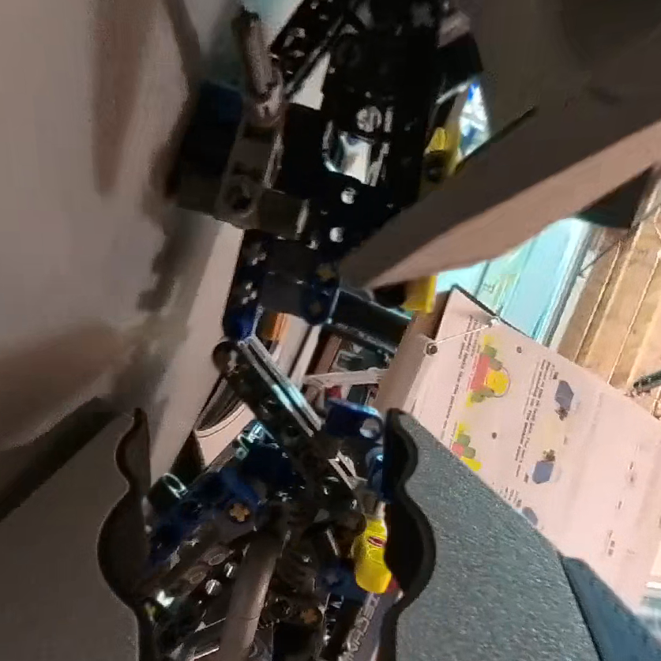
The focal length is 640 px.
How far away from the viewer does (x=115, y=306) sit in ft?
0.39

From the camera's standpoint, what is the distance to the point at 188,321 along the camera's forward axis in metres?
0.17

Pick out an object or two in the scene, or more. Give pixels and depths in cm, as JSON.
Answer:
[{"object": "buggy", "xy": [272, 558], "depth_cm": 13.1}]

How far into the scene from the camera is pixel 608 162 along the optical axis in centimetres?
10.1

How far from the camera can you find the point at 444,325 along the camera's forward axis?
58.7 centimetres

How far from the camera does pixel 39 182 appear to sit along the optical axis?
0.08 meters

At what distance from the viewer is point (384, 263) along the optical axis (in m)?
0.11
